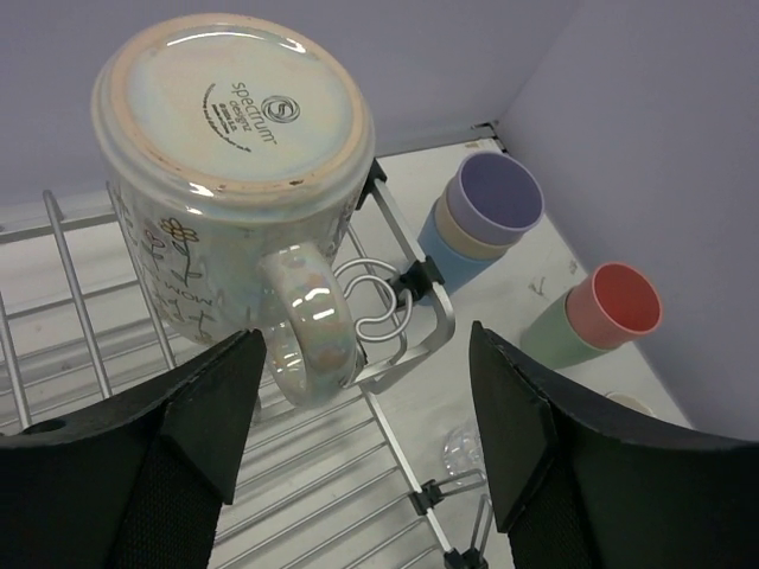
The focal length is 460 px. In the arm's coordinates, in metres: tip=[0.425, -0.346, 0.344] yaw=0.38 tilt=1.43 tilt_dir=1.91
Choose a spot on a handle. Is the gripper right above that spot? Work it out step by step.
Handle: pixel (312, 350)
Where the gripper would land: (349, 383)
Error right in the image: about -0.016 m
Error up in the image: about 0.003 m
Image right, in the arm's axes = (cos(yaw), sin(yaw)) = (cos(0.38), sin(0.38)) = (0.929, 0.371)
Image up, in the arm's axes = (-sin(yaw), cos(yaw)) = (-0.371, 0.929)
Move = error right * image right + error up * image up = -0.016 * (0.929, 0.371) + 0.003 * (-0.371, 0.929) = (-0.016, -0.003) m
Goal = tip + move = (0.425, -0.346) + (-0.016, -0.003) = (0.409, -0.349) m
Length of the move = sqrt((-0.016)^2 + (-0.003)^2) = 0.016 m
Lined up (within 0.02 m)? 0.016 < 0.02, so yes
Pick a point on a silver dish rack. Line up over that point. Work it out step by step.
Silver dish rack: pixel (323, 468)
Where the gripper would land: (349, 383)
Error right in the image: about 0.048 m, ignoring height (the point only appears left of the landing spot because of the viewpoint)
Error up in the image: about 0.036 m, ignoring height (the point only appears below the landing spot because of the viewpoint)
Image right, in the arm's axes = (cos(yaw), sin(yaw)) = (cos(0.38), sin(0.38)) = (0.929, 0.371)
Image up, in the arm's axes = (-sin(yaw), cos(yaw)) = (-0.371, 0.929)
Move = error right * image right + error up * image up = 0.048 * (0.929, 0.371) + 0.036 * (-0.371, 0.929) = (0.031, 0.051) m
Goal = tip + move = (0.425, -0.346) + (0.031, 0.051) = (0.456, -0.295) m
Length of the move = sqrt(0.031^2 + 0.051^2) = 0.060 m
Lined up before moving (within 0.02 m)? 0.060 >= 0.02, so no
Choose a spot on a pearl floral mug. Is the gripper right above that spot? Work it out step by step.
Pearl floral mug: pixel (235, 129)
Where the gripper would land: (349, 383)
Error right in the image: about -0.050 m
Error up in the image: about 0.056 m
Image right, in the arm's axes = (cos(yaw), sin(yaw)) = (cos(0.38), sin(0.38)) = (0.929, 0.371)
Image up, in the arm's axes = (-sin(yaw), cos(yaw)) = (-0.371, 0.929)
Move = error right * image right + error up * image up = -0.050 * (0.929, 0.371) + 0.056 * (-0.371, 0.929) = (-0.067, 0.033) m
Goal = tip + move = (0.425, -0.346) + (-0.067, 0.033) = (0.358, -0.313) m
Length of the move = sqrt((-0.067)^2 + 0.033^2) = 0.075 m
Lined up (within 0.02 m)? 0.075 >= 0.02, so no
